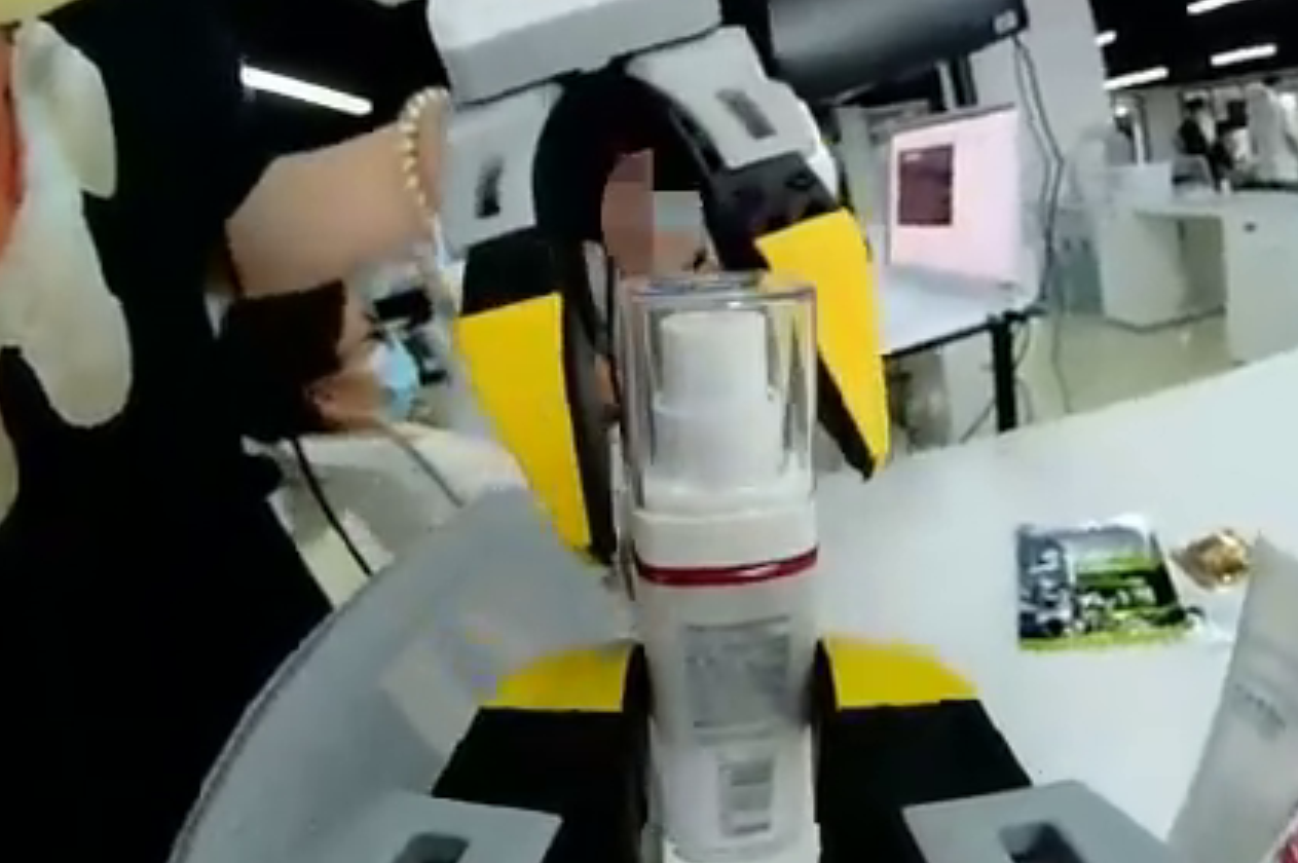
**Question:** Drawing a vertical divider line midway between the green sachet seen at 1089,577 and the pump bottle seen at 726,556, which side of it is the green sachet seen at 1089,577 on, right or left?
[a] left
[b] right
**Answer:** [b]

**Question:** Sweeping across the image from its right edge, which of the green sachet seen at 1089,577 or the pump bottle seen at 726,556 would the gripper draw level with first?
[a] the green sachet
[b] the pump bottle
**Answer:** [a]

